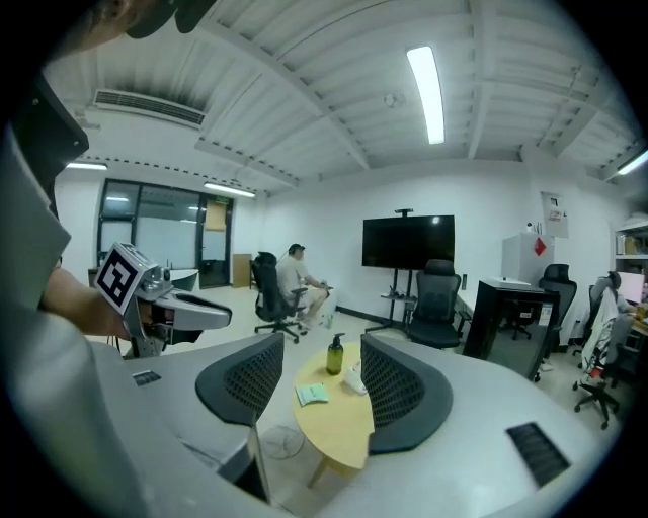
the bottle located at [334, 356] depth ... 92.3 centimeters.
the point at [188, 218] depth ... 626.8 centimeters.
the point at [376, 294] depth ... 470.8 centimeters.
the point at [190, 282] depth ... 431.8 centimeters.
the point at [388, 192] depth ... 462.0 centimeters.
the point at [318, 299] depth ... 414.1 centimeters.
